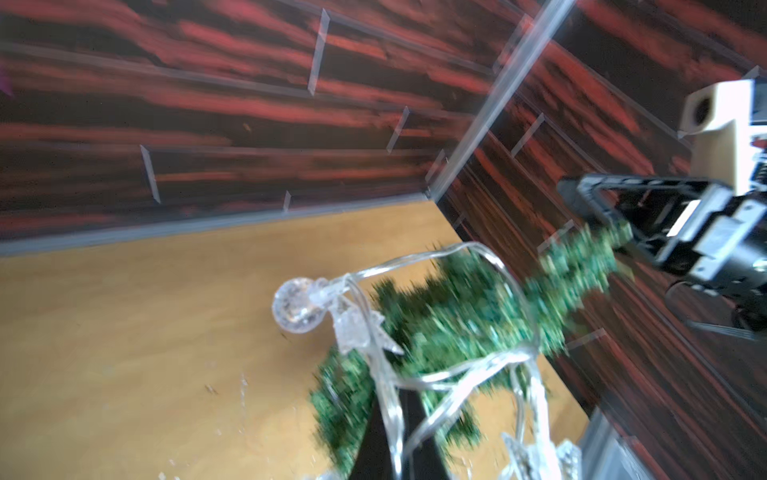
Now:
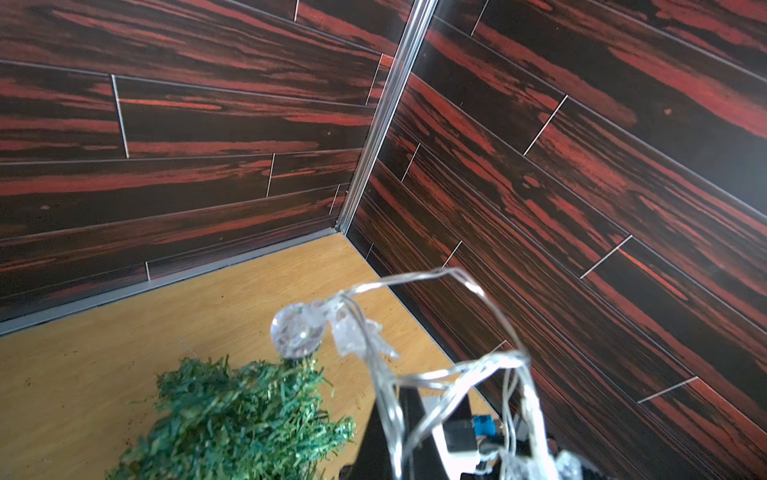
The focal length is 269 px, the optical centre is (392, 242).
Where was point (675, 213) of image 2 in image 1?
out of view
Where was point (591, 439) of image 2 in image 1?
[688, 448]
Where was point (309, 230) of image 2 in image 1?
[405, 192]
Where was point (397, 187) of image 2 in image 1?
[504, 160]
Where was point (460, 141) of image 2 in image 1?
[596, 117]
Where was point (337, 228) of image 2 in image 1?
[428, 195]
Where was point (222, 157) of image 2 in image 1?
[370, 105]
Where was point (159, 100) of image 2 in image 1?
[349, 42]
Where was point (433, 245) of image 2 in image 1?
[535, 223]
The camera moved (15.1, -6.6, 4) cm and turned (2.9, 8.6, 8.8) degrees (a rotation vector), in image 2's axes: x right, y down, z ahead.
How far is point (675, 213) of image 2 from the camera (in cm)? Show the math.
In image 1: out of view, so can't triangulate
Depth ≈ 41.7 cm
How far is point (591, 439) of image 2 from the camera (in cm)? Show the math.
In image 1: (688, 448)
Lens distortion: small, but non-square pixels can throw off triangulation
Depth ≈ 59.1 cm
